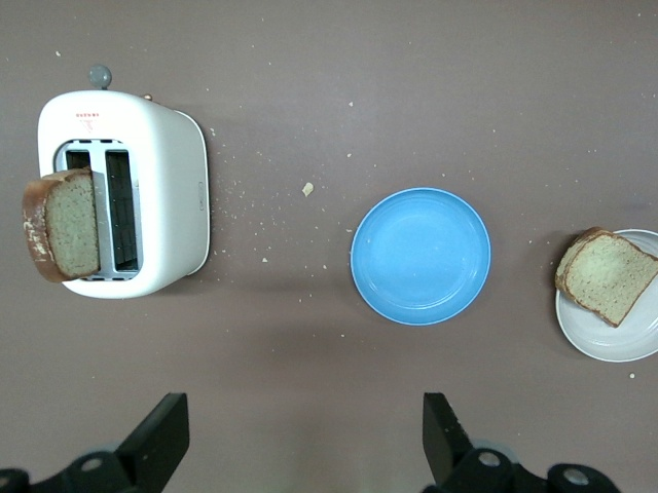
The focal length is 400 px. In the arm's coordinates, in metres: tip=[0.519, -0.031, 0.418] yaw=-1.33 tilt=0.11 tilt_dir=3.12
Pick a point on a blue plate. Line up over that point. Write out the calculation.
Blue plate: pixel (422, 245)
Spot straight below the gripper: (333, 238)
Gap right in the picture ≈ 0.129 m
Gap up in the picture ≈ -0.013 m
Picture right, in the arm's axes = (cos(yaw), sin(yaw)) = (cos(-1.33), sin(-1.33)) = (0.238, -0.971)
Picture up, in the arm's axes = (-sin(yaw), cos(yaw)) = (0.971, 0.238)
Move = gap right * picture right + gap up * picture up = 0.129 * (0.238, -0.971) + (-0.013) * (0.971, 0.238) = (0.018, -0.128) m
Target = tip + move = (0.519, -0.031) + (0.018, -0.128) = (0.537, -0.159) m
Distance to move = sqrt(0.018^2 + (-0.128)^2) = 0.129 m
Already lined up (within 0.02 m)? 0.129 >= 0.02, so no
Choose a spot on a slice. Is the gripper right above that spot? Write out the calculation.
Slice: pixel (58, 200)
Spot straight below the gripper: (333, 238)
Gap right in the picture ≈ -0.246 m
Gap up in the picture ≈ 0.074 m
Picture right, in the arm's axes = (cos(yaw), sin(yaw)) = (cos(-1.33), sin(-1.33)) = (0.238, -0.971)
Picture up, in the arm's axes = (-sin(yaw), cos(yaw)) = (0.971, 0.238)
Move = gap right * picture right + gap up * picture up = -0.246 * (0.238, -0.971) + 0.074 * (0.971, 0.238) = (0.013, 0.256) m
Target = tip + move = (0.519, -0.031) + (0.013, 0.256) = (0.532, 0.225) m
Distance to move = sqrt(0.013^2 + 0.256^2) = 0.256 m
Lined up (within 0.02 m)? 0.256 >= 0.02, so no
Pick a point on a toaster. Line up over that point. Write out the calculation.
Toaster: pixel (142, 148)
Spot straight below the gripper: (333, 238)
Gap right in the picture ≈ -0.190 m
Gap up in the picture ≈ 0.123 m
Picture right, in the arm's axes = (cos(yaw), sin(yaw)) = (cos(-1.33), sin(-1.33)) = (0.238, -0.971)
Picture up, in the arm's axes = (-sin(yaw), cos(yaw)) = (0.971, 0.238)
Move = gap right * picture right + gap up * picture up = -0.190 * (0.238, -0.971) + 0.123 * (0.971, 0.238) = (0.074, 0.214) m
Target = tip + move = (0.519, -0.031) + (0.074, 0.214) = (0.593, 0.183) m
Distance to move = sqrt(0.074^2 + 0.214^2) = 0.226 m
Already lined up (within 0.02 m)? 0.226 >= 0.02, so no
